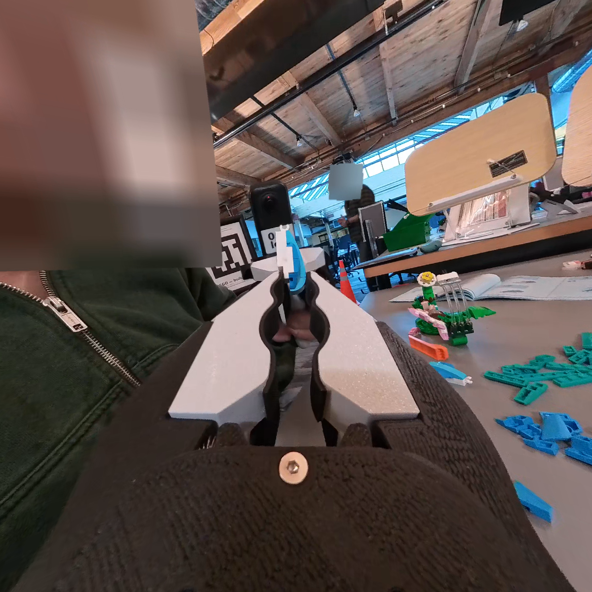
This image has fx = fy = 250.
The extra depth of the open instruction booklet near x=512, y=288 over point x=523, y=559 is 407 millimeters.
The actual distance between point x=585, y=427 and the orange brick separator near x=427, y=349 is close to 153 millimeters.
From the viewpoint of this photo, the partly built flower model near x=439, y=314 is 312 millimeters away.
Along the camera's viewing axis, the orange brick separator near x=427, y=349 is 318 millimeters out.
